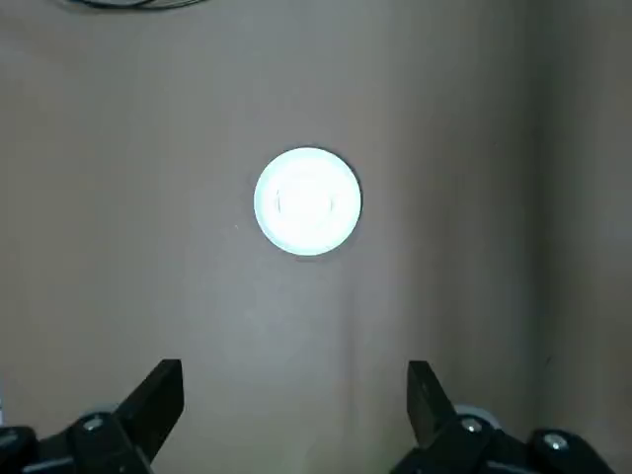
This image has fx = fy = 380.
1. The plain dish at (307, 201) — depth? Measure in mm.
680 mm
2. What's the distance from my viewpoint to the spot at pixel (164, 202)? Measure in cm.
69.9 cm
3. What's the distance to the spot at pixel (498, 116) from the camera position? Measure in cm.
65.0 cm
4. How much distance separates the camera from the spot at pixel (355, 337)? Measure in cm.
69.6 cm
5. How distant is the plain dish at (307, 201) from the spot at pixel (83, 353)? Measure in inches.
20.5 in
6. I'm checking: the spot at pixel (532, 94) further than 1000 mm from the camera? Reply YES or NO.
NO
